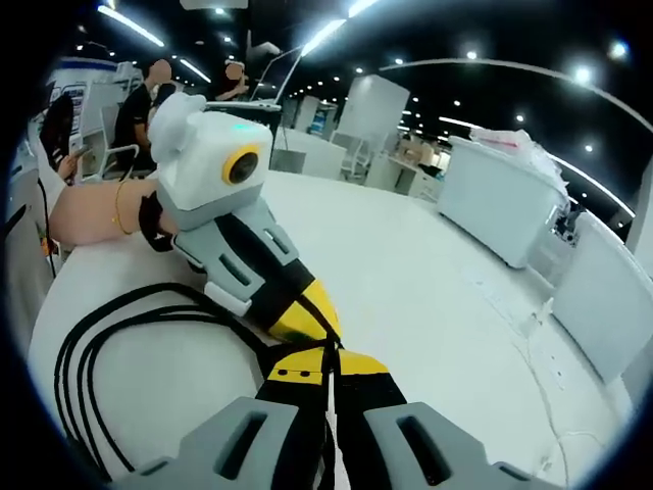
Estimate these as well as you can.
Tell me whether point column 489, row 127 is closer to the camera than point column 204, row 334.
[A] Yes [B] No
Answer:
[B]
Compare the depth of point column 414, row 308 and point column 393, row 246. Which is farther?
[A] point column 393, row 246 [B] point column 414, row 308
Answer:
[A]
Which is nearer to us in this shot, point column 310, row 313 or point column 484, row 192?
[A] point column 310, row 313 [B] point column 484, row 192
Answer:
[A]
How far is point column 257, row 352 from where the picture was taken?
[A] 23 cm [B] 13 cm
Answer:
[B]
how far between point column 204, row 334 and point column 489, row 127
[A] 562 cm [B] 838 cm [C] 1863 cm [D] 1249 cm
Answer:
[A]
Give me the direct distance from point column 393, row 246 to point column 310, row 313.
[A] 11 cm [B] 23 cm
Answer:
[B]
